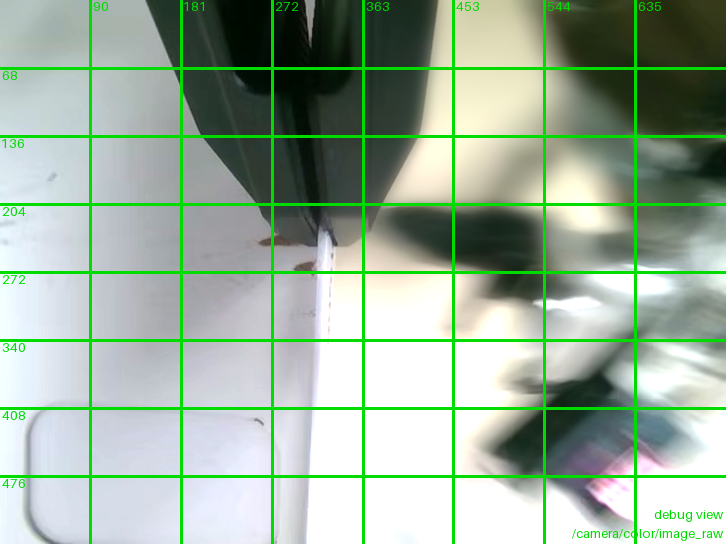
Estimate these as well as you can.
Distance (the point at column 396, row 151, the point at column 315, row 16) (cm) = 2
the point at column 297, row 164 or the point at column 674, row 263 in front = point at column 297, row 164
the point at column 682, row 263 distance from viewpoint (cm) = 28
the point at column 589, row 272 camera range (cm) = 25
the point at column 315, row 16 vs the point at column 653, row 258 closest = point at column 315, row 16
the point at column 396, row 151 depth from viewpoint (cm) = 7
